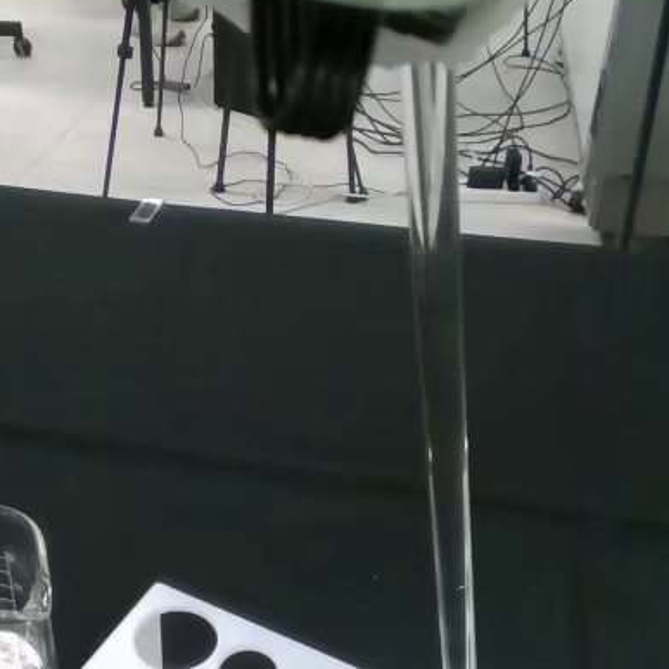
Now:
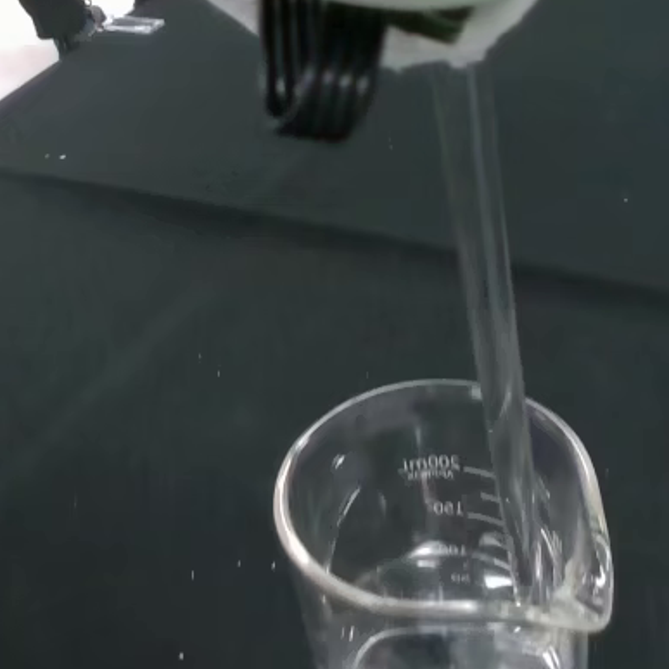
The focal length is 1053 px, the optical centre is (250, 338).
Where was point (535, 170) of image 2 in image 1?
[41, 361]
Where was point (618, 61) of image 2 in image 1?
[97, 281]
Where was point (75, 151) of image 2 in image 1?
out of view
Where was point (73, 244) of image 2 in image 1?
out of view
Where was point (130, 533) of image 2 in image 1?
out of view
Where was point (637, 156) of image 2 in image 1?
[107, 350]
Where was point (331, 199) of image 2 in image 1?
out of view
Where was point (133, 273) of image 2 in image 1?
out of view
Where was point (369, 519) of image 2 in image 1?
out of view
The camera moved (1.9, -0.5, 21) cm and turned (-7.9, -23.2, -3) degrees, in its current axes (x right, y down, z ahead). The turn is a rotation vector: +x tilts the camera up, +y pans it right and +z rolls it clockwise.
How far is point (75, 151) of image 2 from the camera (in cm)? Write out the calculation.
Match in image 1: out of view, so can't triangulate
Depth ≈ 59.2 cm
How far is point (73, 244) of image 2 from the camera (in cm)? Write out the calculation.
Match in image 1: out of view, so can't triangulate
Depth ≈ 51.3 cm
